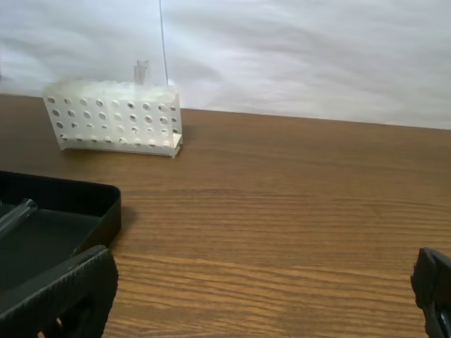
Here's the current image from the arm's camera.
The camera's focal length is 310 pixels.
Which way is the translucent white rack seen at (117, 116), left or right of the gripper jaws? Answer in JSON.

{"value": "left"}

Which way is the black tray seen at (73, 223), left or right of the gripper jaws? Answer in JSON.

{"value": "left"}

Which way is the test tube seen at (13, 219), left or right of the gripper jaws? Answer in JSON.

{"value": "left"}

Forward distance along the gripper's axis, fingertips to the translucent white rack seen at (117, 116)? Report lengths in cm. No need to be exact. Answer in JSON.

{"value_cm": 35}

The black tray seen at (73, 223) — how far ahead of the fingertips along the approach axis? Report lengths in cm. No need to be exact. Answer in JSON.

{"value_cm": 19}

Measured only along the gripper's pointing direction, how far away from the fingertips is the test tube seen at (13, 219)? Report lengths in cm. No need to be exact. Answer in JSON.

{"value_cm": 19}

